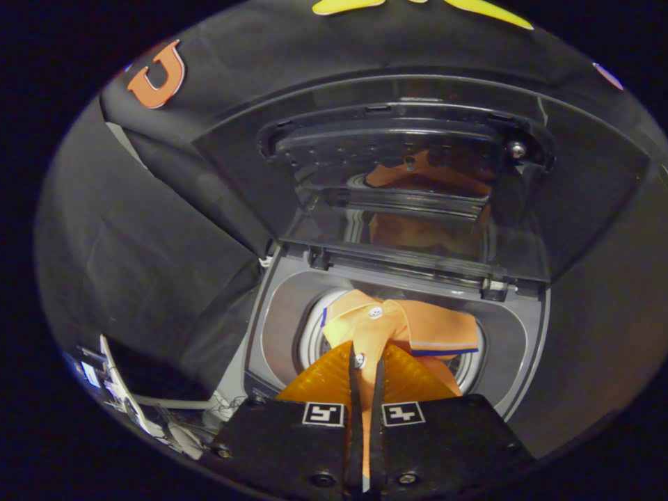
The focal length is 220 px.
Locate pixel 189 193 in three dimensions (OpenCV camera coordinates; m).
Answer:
(-0.581, -0.254, 0.716)

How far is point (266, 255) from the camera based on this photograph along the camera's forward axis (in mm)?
1180

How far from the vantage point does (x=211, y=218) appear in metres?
0.85

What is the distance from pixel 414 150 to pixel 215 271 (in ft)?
3.65

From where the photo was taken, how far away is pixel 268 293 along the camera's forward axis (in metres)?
0.29

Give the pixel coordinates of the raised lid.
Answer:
(403, 175)

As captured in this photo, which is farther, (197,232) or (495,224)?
(197,232)

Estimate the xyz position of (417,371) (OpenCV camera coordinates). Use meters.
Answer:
(0.041, 0.072, 0.093)

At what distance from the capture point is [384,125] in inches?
4.14

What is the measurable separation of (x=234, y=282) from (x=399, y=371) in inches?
47.36

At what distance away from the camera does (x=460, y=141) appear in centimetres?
9.5

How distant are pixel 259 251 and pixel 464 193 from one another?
1128 millimetres

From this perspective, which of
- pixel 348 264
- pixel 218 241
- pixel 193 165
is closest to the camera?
pixel 348 264

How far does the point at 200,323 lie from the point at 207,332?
0.233ft

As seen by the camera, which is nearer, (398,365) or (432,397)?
(432,397)

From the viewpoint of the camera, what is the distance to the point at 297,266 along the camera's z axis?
0.29m

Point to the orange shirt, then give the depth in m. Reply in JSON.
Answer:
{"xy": [403, 331], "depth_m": 0.136}

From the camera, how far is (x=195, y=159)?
0.62 m

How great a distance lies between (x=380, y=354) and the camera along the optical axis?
0.12 meters
